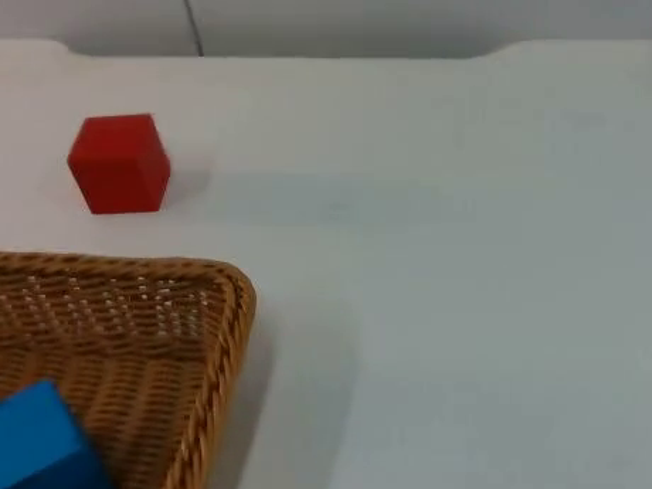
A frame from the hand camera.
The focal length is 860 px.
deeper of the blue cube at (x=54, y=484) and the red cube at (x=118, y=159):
the red cube
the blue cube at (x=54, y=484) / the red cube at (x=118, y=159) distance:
26 centimeters
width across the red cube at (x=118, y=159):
7 centimeters
